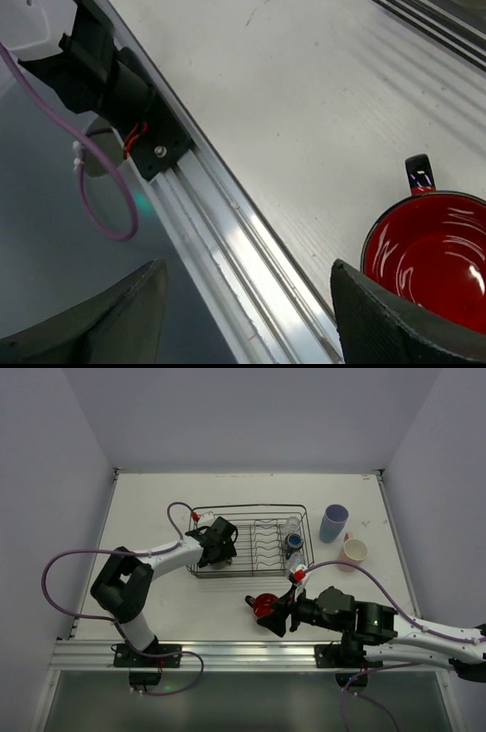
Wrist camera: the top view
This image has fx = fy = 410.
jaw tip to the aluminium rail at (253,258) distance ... 8.7 in
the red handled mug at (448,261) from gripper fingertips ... 7.5 in
